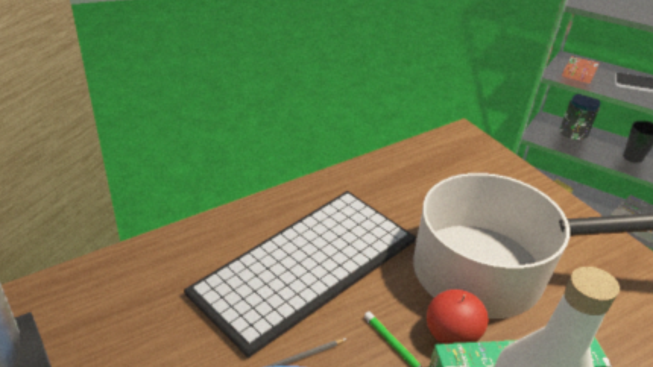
Tell me the distance from the viewpoint to pixel [2, 9]. Measure in centimetres.
128.2 centimeters

Tell me the distance from the viewpoint to the pen located at [395, 343]. Measure in centimetres.
77.5 centimeters

Tell me the distance from the viewpoint to the pot located at [514, 237]. Measure in centimetres.
93.2 centimeters

